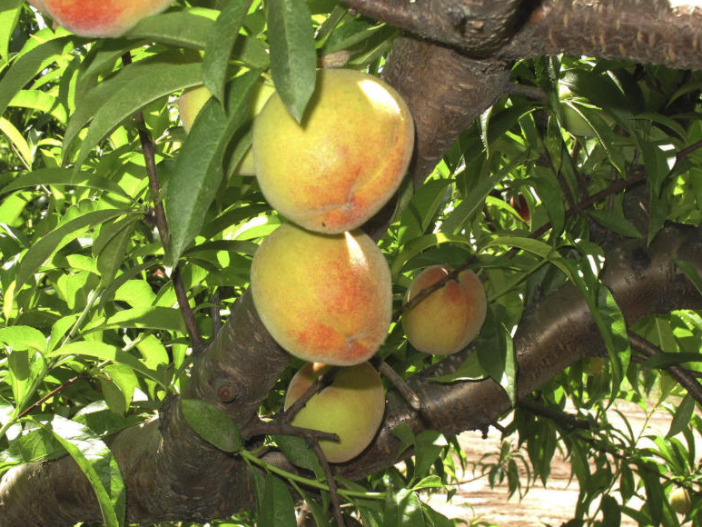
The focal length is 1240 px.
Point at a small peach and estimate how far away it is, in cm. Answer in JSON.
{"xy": [322, 294], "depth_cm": 53.9}
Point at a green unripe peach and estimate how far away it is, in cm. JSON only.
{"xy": [334, 153], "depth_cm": 47.2}
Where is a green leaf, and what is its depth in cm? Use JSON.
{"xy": [202, 164], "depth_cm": 45.1}
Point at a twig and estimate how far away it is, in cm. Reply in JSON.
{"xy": [163, 224], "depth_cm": 62.7}
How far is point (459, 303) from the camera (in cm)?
76.4
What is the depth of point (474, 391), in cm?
78.6
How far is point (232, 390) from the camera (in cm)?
63.9
